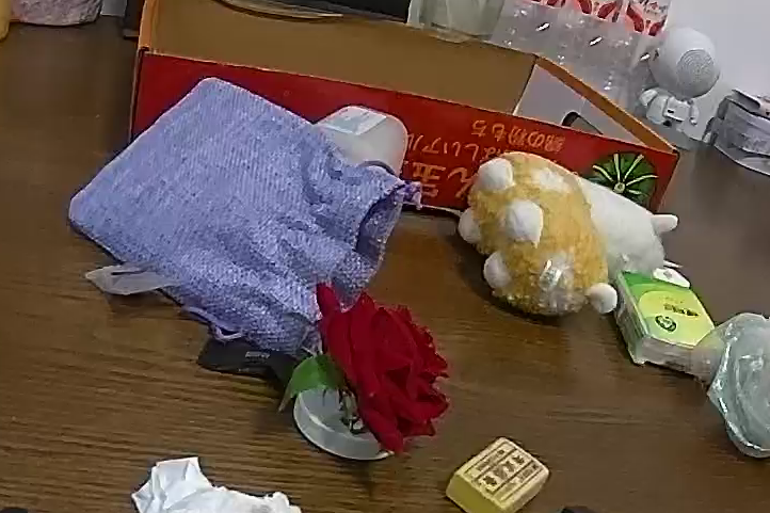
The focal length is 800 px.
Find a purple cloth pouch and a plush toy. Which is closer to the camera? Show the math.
Purple cloth pouch: at (225, 212), depth ≈ 30.8 cm
Plush toy: at (546, 235), depth ≈ 34.5 cm
Comparison: 30.8 < 34.5
Closer: purple cloth pouch
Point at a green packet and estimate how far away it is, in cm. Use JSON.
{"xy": [663, 313], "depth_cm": 36.6}
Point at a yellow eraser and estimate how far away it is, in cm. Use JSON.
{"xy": [498, 483], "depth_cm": 24.6}
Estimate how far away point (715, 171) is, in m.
0.754
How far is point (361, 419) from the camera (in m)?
0.239
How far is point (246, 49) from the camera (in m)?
0.595
